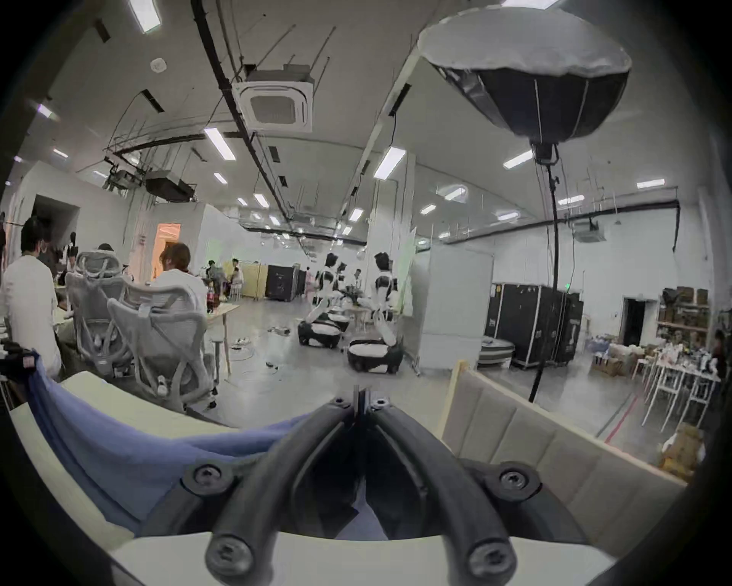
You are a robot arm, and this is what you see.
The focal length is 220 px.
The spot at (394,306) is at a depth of 124.5 in.
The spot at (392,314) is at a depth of 111.0 in.
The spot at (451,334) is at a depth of 108.7 in.
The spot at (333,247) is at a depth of 281.5 in.
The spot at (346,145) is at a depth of 198.1 in.
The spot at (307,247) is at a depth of 283.0 in.
